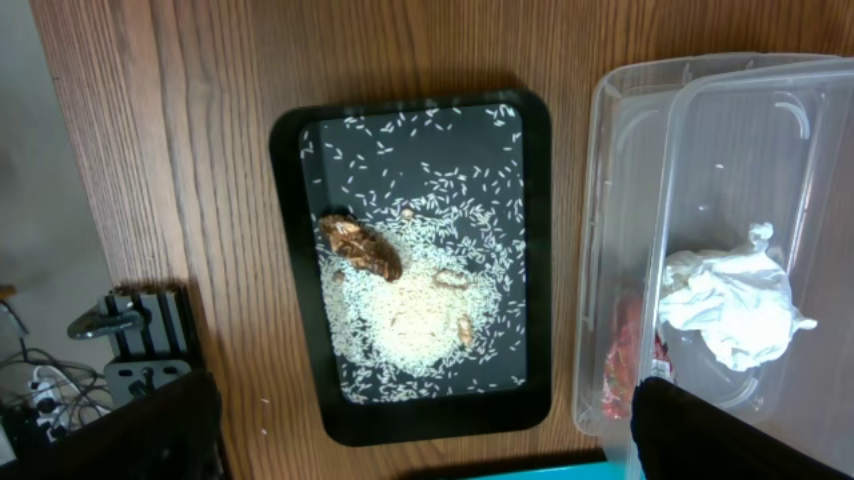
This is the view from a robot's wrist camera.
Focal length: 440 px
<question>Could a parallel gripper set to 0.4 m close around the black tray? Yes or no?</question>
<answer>yes</answer>
